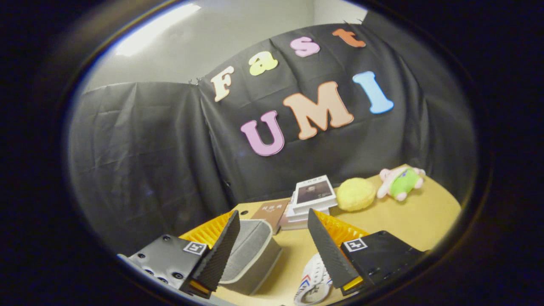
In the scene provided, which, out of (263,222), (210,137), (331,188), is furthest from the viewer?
(210,137)

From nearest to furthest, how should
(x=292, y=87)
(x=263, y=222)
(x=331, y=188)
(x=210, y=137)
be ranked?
1. (x=263, y=222)
2. (x=331, y=188)
3. (x=292, y=87)
4. (x=210, y=137)

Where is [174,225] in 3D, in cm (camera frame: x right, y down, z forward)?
(-65.3, 49.7, 61.8)

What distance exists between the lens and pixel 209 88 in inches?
44.19

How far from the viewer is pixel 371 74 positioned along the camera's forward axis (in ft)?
1.849

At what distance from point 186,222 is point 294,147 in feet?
3.171

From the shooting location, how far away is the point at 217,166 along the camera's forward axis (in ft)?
3.745

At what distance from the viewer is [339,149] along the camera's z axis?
804 millimetres

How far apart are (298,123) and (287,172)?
40.6 centimetres

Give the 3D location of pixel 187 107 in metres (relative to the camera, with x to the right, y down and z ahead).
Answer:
(-0.835, -0.559, 1.059)

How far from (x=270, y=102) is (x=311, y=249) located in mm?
983

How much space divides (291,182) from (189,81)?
1706 millimetres

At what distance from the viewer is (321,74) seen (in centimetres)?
71.2

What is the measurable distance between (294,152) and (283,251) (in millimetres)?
702

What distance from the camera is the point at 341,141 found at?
2.577 feet

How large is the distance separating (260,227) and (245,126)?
897 mm

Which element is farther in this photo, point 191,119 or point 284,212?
point 191,119

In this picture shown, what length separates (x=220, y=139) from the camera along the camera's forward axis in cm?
112.9

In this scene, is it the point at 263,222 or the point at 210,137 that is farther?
the point at 210,137

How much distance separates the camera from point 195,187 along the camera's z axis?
0.901m

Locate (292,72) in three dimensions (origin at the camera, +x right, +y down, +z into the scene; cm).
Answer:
(12.1, -68.4, 78.5)

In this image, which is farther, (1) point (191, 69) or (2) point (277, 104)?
(1) point (191, 69)

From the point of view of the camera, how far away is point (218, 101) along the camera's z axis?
1.120 m
